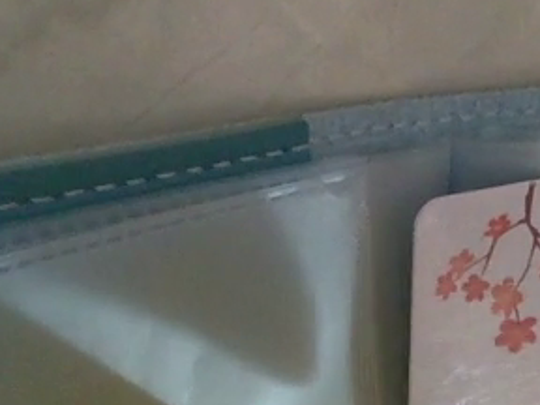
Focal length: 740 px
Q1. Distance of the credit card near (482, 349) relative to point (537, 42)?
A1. 4.0 centimeters

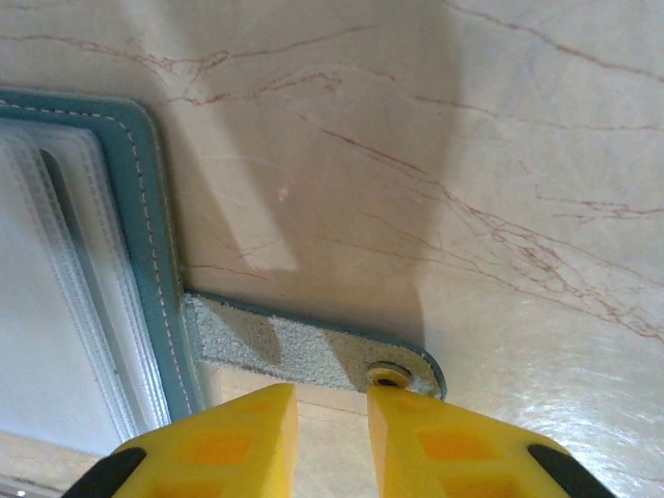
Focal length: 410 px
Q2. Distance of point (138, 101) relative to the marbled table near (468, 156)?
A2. 5.6 centimeters

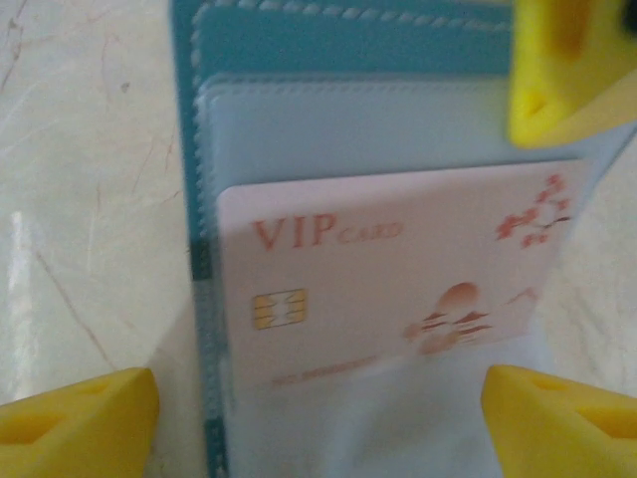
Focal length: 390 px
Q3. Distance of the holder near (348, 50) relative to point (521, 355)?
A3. 12.1 centimeters

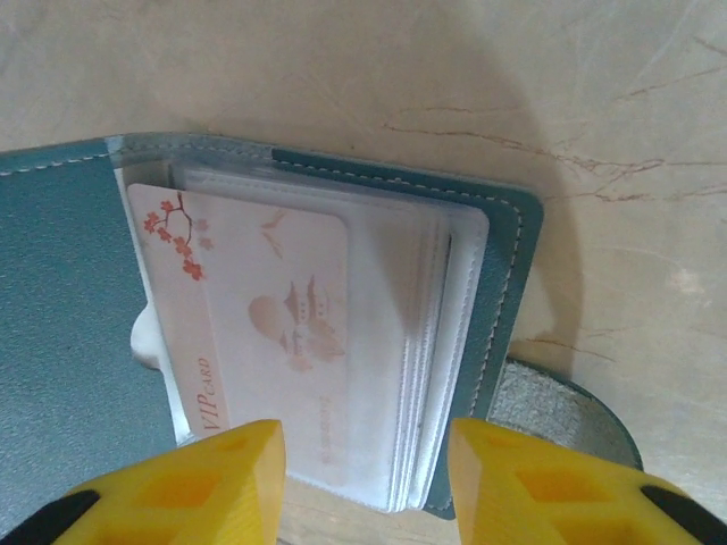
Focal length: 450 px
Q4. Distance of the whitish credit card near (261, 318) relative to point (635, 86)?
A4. 8.8 centimeters

